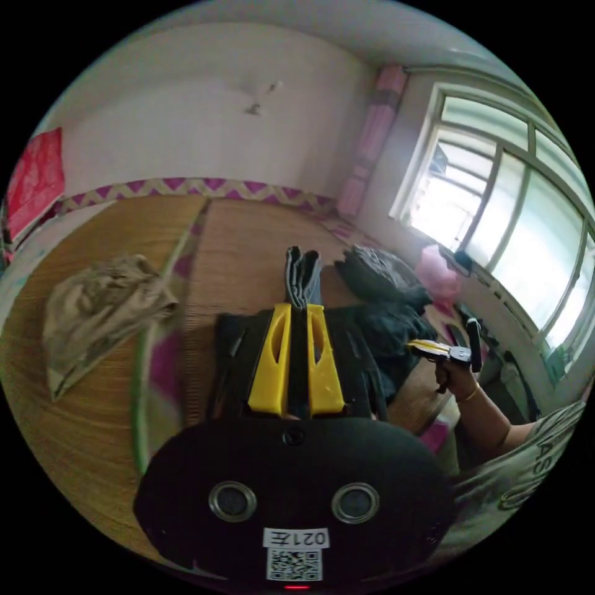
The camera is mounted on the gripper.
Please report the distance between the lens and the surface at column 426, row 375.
Approx. 0.44 m.
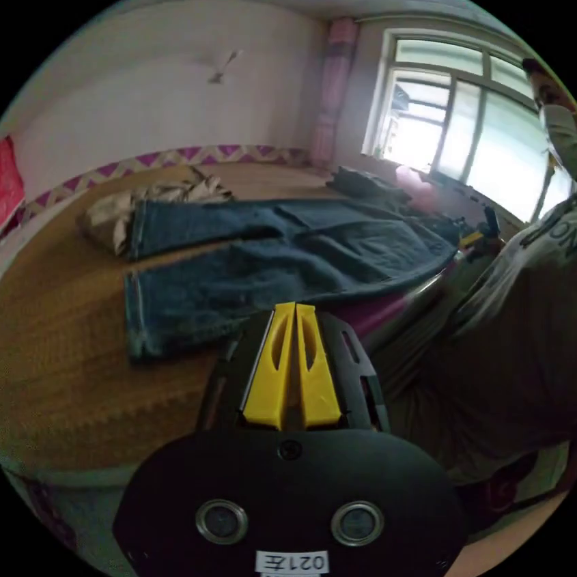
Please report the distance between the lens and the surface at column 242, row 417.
Approx. 0.06 m.
